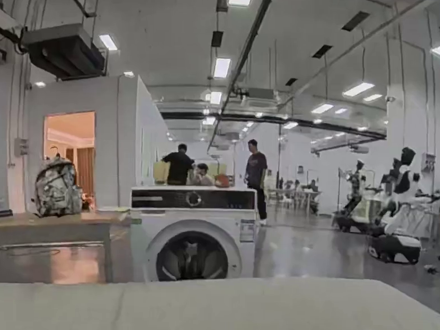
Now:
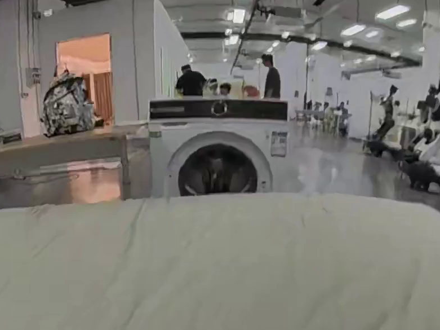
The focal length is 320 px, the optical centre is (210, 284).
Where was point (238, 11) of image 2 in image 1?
[215, 93]
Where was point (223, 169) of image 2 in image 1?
[197, 253]
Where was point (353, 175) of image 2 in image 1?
[323, 251]
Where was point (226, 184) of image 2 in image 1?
[200, 266]
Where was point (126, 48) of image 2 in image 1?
[110, 126]
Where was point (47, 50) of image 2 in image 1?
[35, 122]
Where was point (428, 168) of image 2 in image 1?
[393, 240]
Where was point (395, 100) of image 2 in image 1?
[361, 176]
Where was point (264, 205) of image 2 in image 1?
[231, 288]
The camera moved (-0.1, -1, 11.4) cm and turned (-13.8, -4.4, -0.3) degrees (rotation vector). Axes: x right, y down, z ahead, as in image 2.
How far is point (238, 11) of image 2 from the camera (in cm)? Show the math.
Match in image 1: (215, 93)
Lens distortion: too large to triangulate
Estimated depth ≈ 553.8 cm
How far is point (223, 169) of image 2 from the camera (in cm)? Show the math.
Match in image 1: (197, 253)
Lens distortion: too large to triangulate
Estimated depth ≈ 135.3 cm
